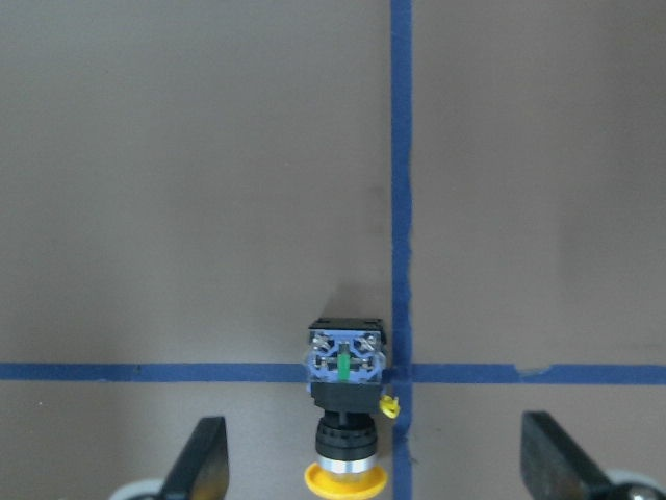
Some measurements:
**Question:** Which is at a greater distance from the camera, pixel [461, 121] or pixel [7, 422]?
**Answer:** Pixel [7, 422]

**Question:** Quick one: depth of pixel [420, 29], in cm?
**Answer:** 22.3 cm

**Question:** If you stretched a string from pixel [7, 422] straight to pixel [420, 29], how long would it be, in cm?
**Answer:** 29.9 cm

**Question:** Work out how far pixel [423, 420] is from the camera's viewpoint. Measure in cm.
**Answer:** 23.9 cm

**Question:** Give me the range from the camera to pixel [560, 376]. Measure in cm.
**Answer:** 22.9 cm

